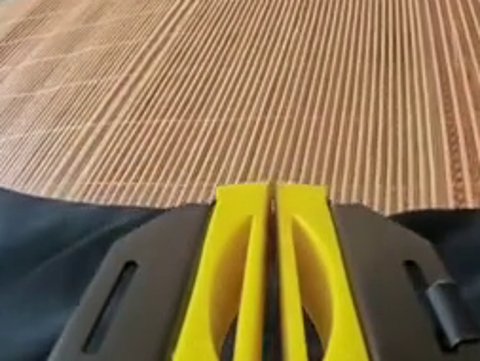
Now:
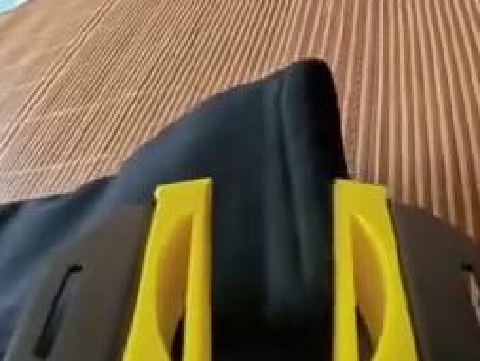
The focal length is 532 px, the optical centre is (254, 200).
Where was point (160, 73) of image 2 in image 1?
[281, 95]
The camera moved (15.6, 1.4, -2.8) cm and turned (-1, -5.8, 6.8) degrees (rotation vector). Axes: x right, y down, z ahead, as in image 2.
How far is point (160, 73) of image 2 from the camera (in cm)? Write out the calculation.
In image 1: (281, 95)
Lens distortion: small
With the camera's turn undone = (281, 95) rotated by (1, 5.8, -6.8) degrees = (322, 79)
Disparity in x = 322 − 160 = 162 px
Pixels from centre = 322 − 254 = 68 px
Depth = (focal length × move right − pixels from centre × move ahead) / disparity = (532 × 15.6 − 68 × (-2.8)) / 162 = (8299.2 − (-190.4)) / 162 = 8489.6 / 162 = 52.4 cm
